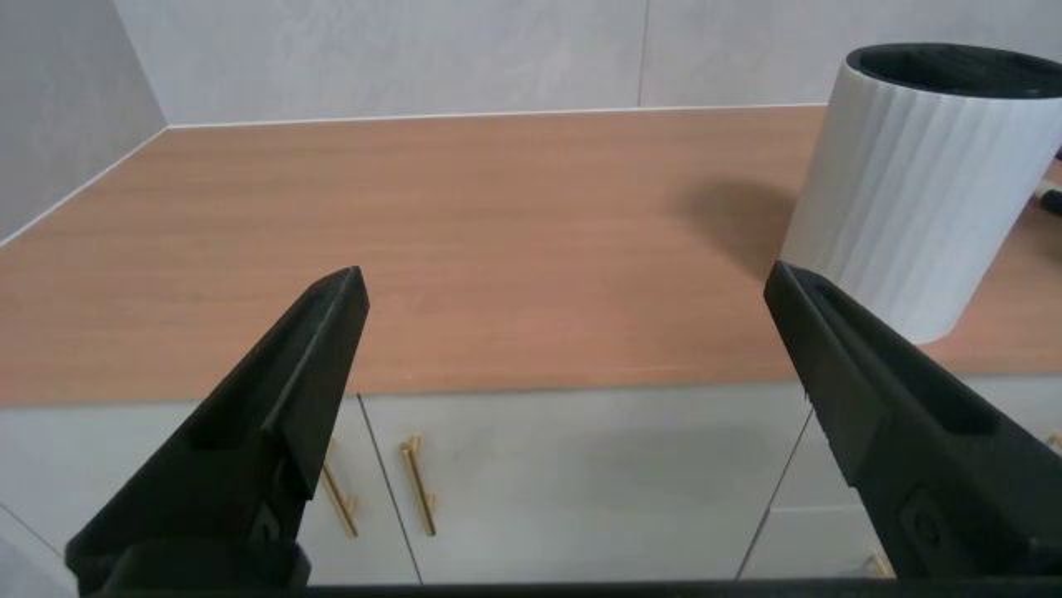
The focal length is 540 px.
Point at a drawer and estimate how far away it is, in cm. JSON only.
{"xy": [599, 484], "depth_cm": 49.8}
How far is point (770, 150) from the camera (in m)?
0.696
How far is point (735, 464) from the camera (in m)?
0.479
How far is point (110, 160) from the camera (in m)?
0.700
